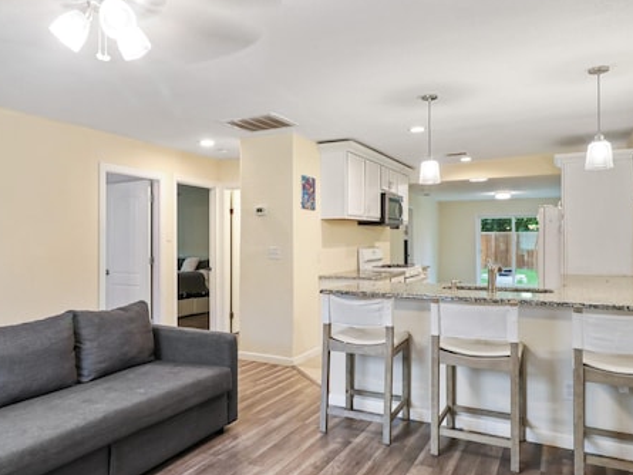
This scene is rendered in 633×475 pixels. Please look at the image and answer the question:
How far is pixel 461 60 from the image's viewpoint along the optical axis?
3144mm

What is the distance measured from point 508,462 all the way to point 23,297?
3.92m

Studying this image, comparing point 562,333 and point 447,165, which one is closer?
point 562,333

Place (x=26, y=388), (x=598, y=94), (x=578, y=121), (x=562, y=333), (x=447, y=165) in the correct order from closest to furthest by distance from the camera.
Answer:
(x=26, y=388), (x=562, y=333), (x=598, y=94), (x=578, y=121), (x=447, y=165)

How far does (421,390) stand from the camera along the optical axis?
3.52 meters

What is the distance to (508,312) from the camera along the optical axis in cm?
286

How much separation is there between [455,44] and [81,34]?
2.00m

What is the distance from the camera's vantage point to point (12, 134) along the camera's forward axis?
404 cm

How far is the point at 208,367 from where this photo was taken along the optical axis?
320 cm

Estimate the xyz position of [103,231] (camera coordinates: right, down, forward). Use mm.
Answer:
(-2168, -65, 4843)

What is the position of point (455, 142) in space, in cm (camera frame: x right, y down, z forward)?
(155, -106, 572)

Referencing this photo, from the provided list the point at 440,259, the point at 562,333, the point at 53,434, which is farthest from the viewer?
the point at 440,259

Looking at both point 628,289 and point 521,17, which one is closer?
point 521,17

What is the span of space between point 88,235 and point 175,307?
4.89ft

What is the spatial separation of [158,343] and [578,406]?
2591mm

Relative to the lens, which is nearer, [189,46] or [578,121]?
[189,46]

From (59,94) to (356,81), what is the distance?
7.27 ft

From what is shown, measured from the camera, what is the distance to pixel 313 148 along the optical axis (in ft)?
18.1

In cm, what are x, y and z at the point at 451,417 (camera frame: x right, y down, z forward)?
(89, 120, 333)

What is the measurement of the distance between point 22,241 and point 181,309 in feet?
13.2

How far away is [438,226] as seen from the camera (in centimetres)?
1277

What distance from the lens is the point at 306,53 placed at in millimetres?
2937

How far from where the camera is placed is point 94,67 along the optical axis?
10.1 feet
